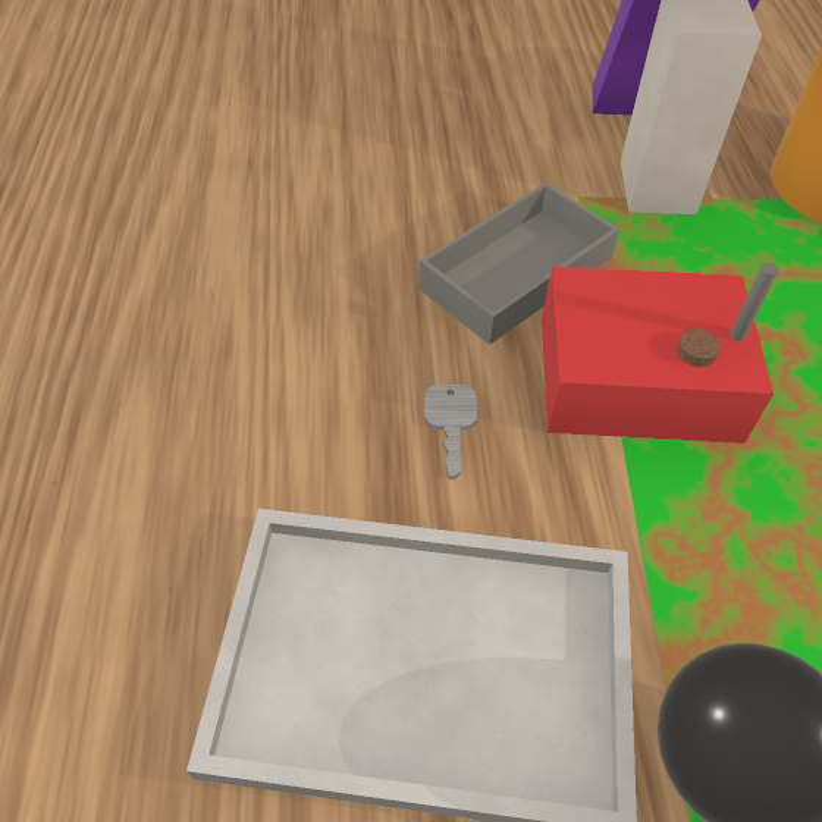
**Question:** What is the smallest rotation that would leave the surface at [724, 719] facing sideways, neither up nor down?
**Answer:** about 54°

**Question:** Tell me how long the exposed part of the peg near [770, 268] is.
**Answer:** about 0.04 m

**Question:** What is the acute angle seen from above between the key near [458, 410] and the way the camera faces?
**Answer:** about 0°

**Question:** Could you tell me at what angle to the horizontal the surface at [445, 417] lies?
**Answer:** about 1°

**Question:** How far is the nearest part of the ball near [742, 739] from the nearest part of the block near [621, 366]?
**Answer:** about 0.12 m

